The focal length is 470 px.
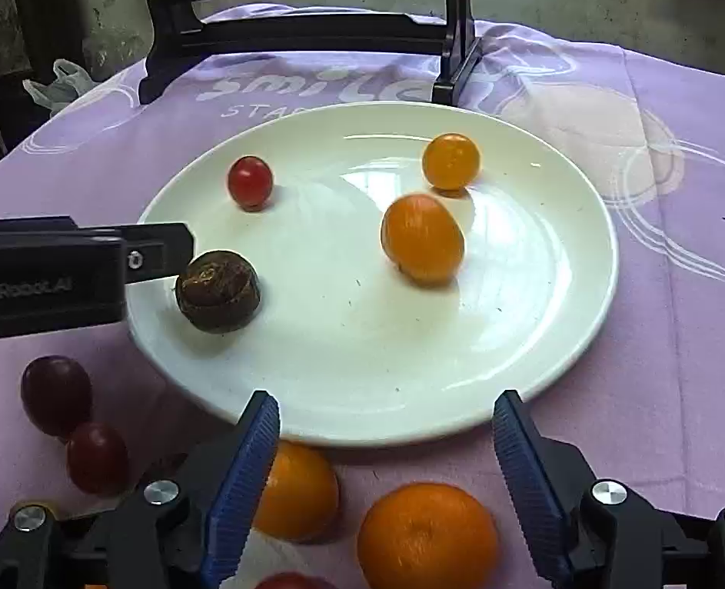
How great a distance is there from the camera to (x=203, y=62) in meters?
0.529

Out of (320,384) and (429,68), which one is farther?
(429,68)

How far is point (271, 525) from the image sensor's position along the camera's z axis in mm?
149

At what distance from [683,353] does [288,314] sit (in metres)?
0.198

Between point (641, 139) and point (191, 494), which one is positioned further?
point (641, 139)

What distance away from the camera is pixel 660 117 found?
32.2cm

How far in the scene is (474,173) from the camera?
0.275 m

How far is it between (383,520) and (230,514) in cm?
7.2

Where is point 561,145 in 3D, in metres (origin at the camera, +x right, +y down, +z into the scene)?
(0.144, -0.108, 0.312)

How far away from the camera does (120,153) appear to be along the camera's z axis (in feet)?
1.232

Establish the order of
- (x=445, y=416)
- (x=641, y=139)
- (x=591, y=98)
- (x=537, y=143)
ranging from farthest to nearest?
(x=591, y=98)
(x=641, y=139)
(x=537, y=143)
(x=445, y=416)

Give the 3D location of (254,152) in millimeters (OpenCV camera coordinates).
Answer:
(-75, -97, 311)

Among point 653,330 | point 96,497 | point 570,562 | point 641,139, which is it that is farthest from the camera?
point 641,139

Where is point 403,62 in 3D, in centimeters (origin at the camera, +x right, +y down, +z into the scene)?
(3.9, -23.1, 43.2)

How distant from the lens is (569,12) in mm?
812

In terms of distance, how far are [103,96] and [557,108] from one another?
502 mm

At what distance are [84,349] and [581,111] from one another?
1.297 ft

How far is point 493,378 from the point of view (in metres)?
0.190

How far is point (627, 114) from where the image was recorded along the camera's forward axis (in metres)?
0.326

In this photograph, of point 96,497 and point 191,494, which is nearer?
point 191,494

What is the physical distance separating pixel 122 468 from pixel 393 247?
0.161 meters

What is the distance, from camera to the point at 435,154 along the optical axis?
0.270m

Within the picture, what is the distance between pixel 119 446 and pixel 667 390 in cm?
24.6
